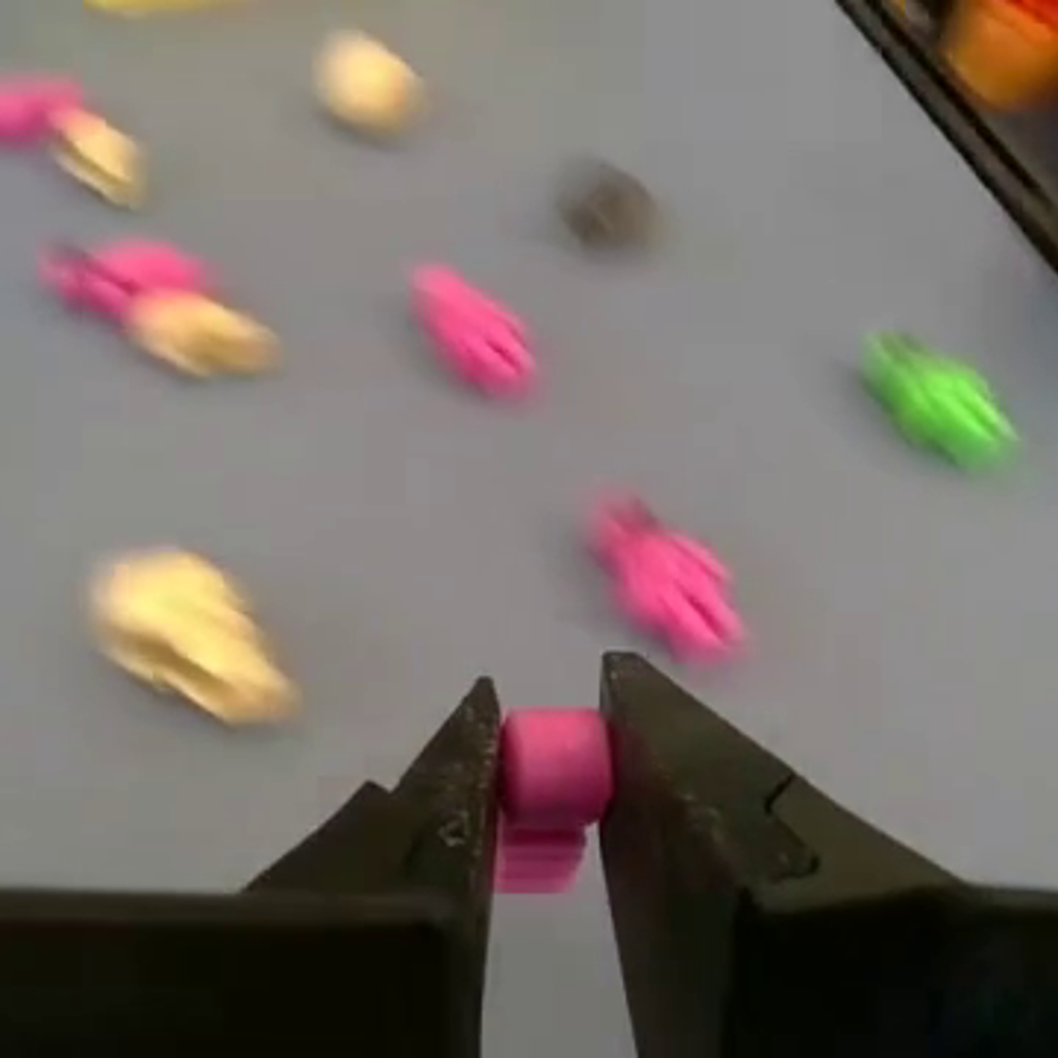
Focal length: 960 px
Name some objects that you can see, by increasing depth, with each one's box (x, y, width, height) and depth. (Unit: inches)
- beige plastic toy: [88, 550, 206, 176], 6.2 in
- pink plastic toy: [591, 497, 153, 161], 7.0 in
- green plastic toy: [864, 332, 153, 138], 8.2 in
- beige plastic toy: [126, 291, 153, 85], 8.3 in
- pink plastic toy: [411, 267, 124, 133], 8.4 in
- pink plastic toy: [41, 241, 171, 79], 8.7 in
- dark brown round object: [558, 162, 97, 88], 9.7 in
- beige plastic toy: [53, 109, 94, 100], 9.8 in
- beige plastic toy: [317, 32, 106, 106], 10.6 in

